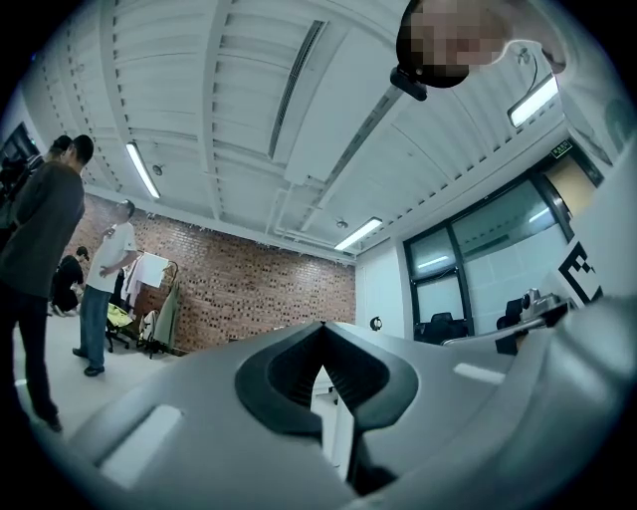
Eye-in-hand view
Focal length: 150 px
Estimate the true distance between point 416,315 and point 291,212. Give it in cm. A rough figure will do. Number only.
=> 294
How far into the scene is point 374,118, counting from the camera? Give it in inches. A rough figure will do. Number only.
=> 47
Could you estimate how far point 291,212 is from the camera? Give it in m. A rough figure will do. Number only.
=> 2.73
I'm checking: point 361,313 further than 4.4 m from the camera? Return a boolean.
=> False
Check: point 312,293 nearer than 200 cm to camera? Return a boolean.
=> False
